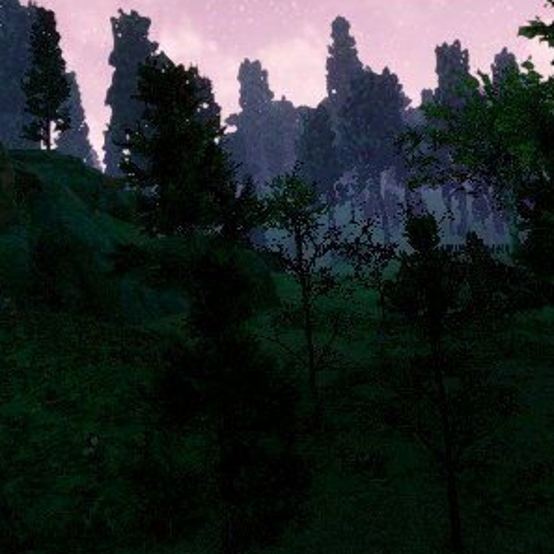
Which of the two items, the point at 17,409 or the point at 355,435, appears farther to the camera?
the point at 355,435

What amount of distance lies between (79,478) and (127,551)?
2.61 metres

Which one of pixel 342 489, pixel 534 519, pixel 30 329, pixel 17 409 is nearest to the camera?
pixel 534 519

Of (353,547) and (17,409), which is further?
(17,409)

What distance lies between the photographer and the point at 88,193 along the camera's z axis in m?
45.8

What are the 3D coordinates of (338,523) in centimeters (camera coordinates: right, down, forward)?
(129, 527, 1481)

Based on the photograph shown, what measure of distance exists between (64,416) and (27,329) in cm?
678

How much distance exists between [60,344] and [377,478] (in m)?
11.7

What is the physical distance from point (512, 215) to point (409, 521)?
3597 centimetres

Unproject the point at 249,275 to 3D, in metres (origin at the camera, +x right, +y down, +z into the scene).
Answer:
(-0.45, -0.10, 9.28)

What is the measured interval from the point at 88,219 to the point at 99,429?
19093 mm

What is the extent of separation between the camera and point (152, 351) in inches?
918

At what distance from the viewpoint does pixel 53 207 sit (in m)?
33.6

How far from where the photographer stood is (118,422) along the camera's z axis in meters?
17.5

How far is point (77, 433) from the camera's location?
16.5m

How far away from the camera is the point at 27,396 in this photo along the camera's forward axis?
1798cm

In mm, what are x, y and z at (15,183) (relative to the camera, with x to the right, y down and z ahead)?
(-16149, -5848, 35316)

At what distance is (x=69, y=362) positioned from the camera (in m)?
20.5

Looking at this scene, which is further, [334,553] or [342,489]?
[342,489]

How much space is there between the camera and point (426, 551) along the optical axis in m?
13.8

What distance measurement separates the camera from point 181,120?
68.2 feet

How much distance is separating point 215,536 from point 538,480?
315 inches

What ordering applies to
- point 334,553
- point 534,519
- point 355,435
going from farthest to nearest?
1. point 355,435
2. point 534,519
3. point 334,553
